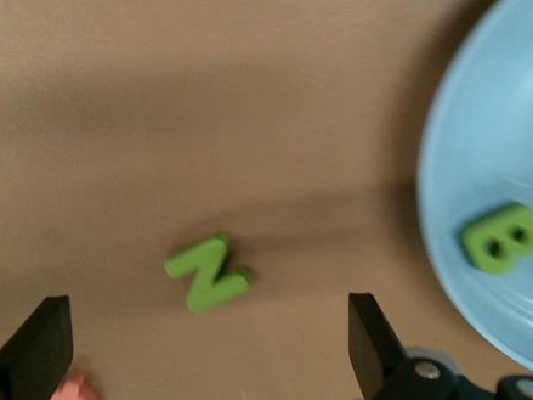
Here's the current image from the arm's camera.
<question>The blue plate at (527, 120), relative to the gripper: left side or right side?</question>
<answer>right</answer>
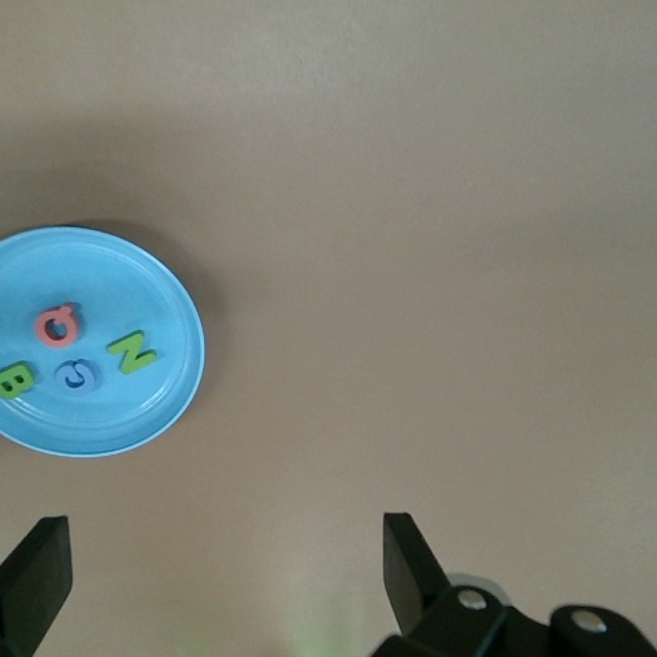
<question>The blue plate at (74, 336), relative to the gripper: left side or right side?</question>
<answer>left</answer>
